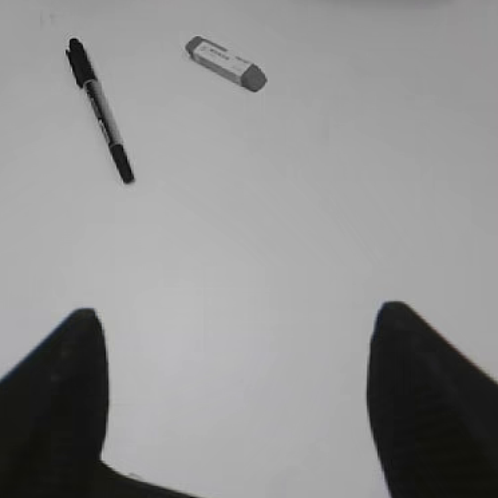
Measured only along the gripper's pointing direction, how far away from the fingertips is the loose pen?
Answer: approximately 34 cm
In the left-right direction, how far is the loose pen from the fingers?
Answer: 9 cm to the left
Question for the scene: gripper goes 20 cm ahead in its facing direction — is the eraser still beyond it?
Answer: yep
